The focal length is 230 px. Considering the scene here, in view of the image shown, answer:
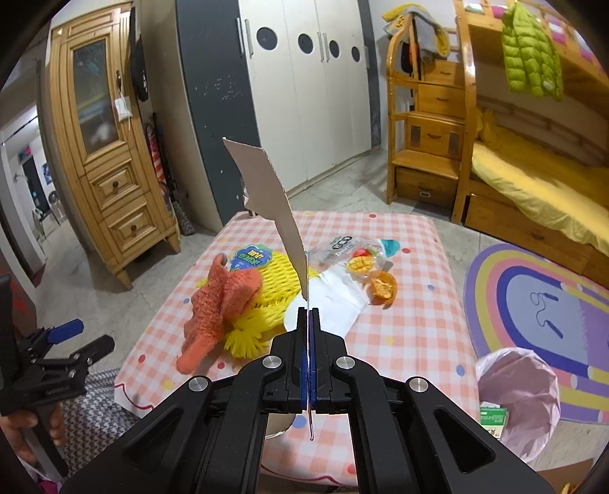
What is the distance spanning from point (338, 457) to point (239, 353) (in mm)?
152

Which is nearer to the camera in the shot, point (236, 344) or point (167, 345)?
point (236, 344)

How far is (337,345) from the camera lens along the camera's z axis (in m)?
0.092

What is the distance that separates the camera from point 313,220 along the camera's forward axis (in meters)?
0.485

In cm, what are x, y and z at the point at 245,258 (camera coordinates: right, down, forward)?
(-9.1, 0.0, 33.8)

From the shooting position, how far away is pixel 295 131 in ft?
4.634

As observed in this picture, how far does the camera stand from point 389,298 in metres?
0.291

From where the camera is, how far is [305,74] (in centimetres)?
124.8

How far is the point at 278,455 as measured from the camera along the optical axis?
16.3cm

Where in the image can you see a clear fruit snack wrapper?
(354, 254)

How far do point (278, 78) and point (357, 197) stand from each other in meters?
0.952

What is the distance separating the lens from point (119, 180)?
0.803m

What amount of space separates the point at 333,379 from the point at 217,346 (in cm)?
24.2

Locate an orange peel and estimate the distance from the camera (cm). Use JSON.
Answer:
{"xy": [382, 287], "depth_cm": 29.7}

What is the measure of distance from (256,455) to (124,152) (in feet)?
4.102

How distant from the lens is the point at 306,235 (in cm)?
44.8

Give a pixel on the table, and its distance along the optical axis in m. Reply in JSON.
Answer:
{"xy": [419, 341], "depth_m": 0.244}

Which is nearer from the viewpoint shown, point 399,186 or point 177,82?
point 177,82

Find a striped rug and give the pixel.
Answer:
[533, 296]

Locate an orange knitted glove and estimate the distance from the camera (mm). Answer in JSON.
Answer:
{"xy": [216, 302], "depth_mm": 257}

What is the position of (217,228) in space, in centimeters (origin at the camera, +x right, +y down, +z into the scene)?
(-53.2, -17.5, 130.5)

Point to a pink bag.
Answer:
(517, 391)

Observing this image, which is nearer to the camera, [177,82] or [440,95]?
[177,82]
